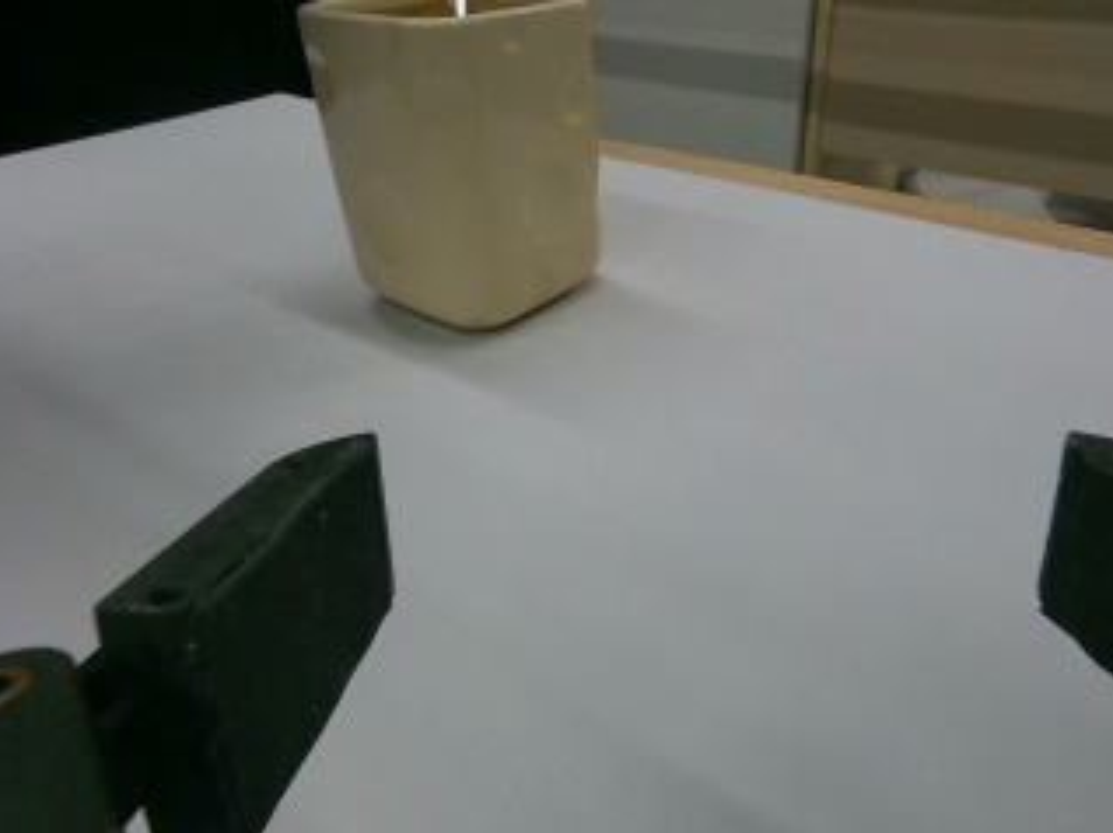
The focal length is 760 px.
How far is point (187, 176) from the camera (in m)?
0.460
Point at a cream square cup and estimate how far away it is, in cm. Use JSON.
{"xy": [456, 159], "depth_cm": 24.8}
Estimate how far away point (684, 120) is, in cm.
157.4
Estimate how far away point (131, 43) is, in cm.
87.4
